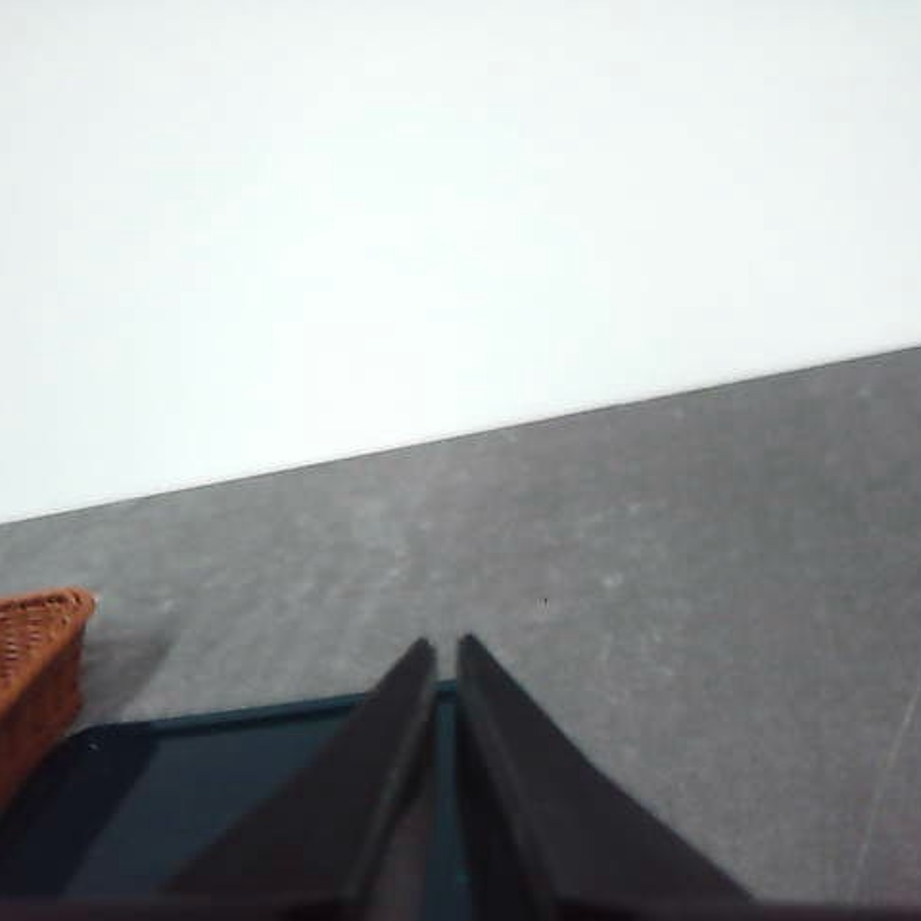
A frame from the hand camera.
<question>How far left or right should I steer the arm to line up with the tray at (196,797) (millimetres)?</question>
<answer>left: 122</answer>
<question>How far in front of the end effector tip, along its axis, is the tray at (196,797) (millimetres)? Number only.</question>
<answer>238</answer>
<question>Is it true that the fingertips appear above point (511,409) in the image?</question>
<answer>no</answer>
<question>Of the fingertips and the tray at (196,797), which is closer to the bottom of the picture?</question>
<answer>the tray at (196,797)</answer>
